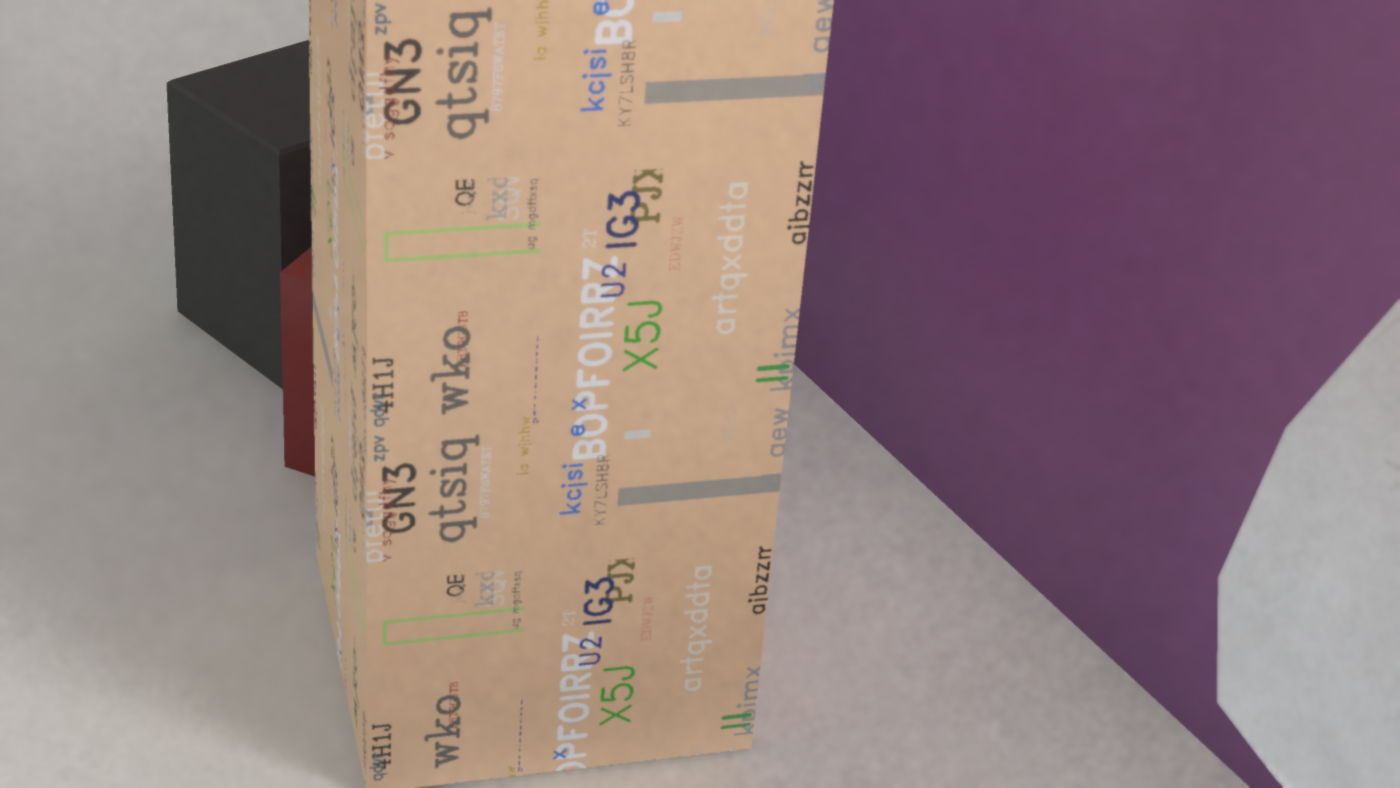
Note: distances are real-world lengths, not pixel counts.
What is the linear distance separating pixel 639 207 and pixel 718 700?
0.10 meters

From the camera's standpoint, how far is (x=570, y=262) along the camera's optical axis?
0.37m

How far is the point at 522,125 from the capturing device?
0.36 m

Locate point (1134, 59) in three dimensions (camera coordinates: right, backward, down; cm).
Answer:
(7.4, -42.3, -5.7)

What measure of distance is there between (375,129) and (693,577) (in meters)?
0.10

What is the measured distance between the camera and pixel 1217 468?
0.43 meters

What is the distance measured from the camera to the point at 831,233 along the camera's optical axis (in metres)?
0.52

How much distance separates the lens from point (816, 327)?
21.12 inches

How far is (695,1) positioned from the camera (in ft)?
1.16

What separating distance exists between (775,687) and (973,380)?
0.254 feet

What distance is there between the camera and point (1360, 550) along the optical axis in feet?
0.83

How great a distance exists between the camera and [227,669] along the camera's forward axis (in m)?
0.45

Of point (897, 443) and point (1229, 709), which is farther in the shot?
point (897, 443)

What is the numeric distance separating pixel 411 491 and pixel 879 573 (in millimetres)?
127

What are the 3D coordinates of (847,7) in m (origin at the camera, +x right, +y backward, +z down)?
(0.030, -0.498, -0.078)

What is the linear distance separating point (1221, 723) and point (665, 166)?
15.5cm

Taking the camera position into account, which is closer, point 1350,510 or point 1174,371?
point 1350,510

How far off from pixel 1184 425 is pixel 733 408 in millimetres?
88

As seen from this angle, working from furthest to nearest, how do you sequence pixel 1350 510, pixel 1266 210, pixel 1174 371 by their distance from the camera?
pixel 1174 371
pixel 1266 210
pixel 1350 510

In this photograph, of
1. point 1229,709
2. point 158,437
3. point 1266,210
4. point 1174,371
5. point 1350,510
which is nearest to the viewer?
point 1350,510

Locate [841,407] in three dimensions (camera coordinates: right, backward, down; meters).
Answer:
(0.031, -0.535, 0.003)

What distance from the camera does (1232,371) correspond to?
419 millimetres
